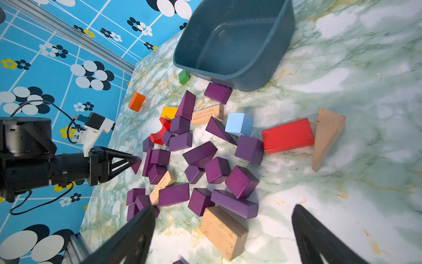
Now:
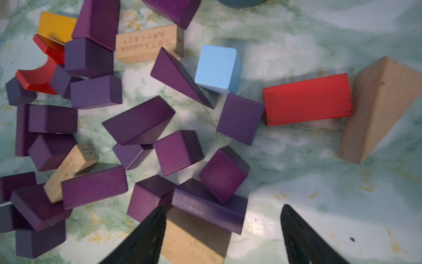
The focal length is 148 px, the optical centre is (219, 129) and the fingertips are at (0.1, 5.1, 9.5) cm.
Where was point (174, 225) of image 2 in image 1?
[211, 213]
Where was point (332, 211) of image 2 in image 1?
[319, 215]
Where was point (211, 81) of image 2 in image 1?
[232, 129]
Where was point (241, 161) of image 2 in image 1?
[251, 175]
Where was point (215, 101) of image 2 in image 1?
[237, 140]
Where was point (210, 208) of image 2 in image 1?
[230, 201]
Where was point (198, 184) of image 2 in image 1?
[227, 192]
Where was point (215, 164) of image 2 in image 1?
[233, 174]
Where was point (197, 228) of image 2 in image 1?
[223, 216]
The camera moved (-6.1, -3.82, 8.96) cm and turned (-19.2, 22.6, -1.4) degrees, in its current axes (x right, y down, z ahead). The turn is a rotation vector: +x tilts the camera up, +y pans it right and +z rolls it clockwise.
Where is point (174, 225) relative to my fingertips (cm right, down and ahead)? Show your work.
Match in image 1: (211, 213)
Lens distortion: small
Without the rotation = (211, 213) rotated by (19.2, -22.6, 1.4) degrees = (151, 160)
Shift in y = 160 − 225 = -65 px
Pixels from centre = 160 − 129 = 31 px
Depth = (focal length × move down − pixels from centre × move ahead) / shift = (148 × (-3.82) − 31 × 8.96) / (-65) = (-565.36 − 277.76) / (-65) = -843.12 / (-65) = 13.0 cm
Right of the camera ≈ -4.0 cm
Down from the camera ≈ 7.9 cm
Offset = (right, down, depth) − fingertips = (-4.0, 7.9, 13.0) − (0.1, 5.1, 9.5) = (-4.1, 2.8, 3.5) cm
Is that point where the fingertips would close? no
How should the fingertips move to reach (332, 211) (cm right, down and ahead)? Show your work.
Match in image 1: (319, 215)
Lens distortion: small
Without the rotation = (319, 215) rotated by (19.2, -22.6, 1.4) degrees = (242, 151)
Shift in x = 242 − 332 = -90 px
Pixels from centre = 242 − 219 = 23 px
Depth = (focal length × move right − pixels from centre × move ahead) / shift = (148 × (-6.1) − 23 × 8.96) / (-90) = (-902.8 − 206.08) / (-90) = -1108.88 / (-90) = 12.3 cm
Right of the camera ≈ 9.4 cm
Down from the camera ≈ 6.5 cm
Offset = (right, down, depth) − fingertips = (9.4, 6.5, 12.3) − (0.1, 5.1, 9.5) = (9.3, 1.4, 2.8) cm
Is that point where the fingertips would close? no
